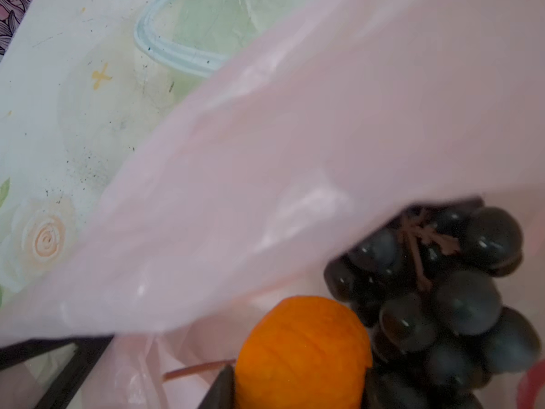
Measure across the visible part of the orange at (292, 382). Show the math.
True span ≈ 3.3 cm
Endpoints: (235, 381), (363, 384)
Span in the image = √((363 - 235)² + (384 - 381)²) = 128 px
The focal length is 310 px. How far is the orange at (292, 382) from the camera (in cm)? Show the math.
Depth = focal length × true span / span in the image = 310 × 3.3 / 128 = 8.0 cm
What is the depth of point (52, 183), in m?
0.255
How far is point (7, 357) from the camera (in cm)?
12.5
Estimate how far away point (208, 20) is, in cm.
23.6
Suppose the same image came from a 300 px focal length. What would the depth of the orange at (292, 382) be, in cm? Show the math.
Depth = focal length × true span / span in the image = 300 × 3.3 / 128 = 7.7 cm
